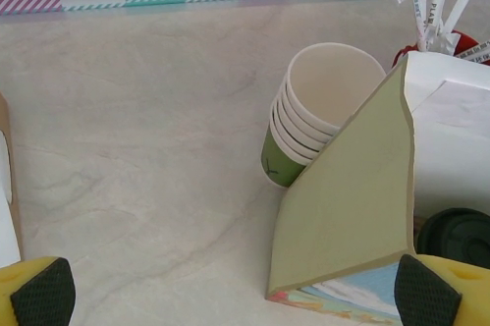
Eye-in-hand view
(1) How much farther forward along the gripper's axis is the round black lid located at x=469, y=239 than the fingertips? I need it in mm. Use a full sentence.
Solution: Projected onto the approach axis, the distance from the fingertips to the round black lid located at x=469, y=239 comes to 177mm.
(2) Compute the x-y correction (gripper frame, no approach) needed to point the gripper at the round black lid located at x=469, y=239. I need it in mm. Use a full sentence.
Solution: The in-plane displacement from the gripper axis to the round black lid located at x=469, y=239 amounts to 198mm right and 147mm down.
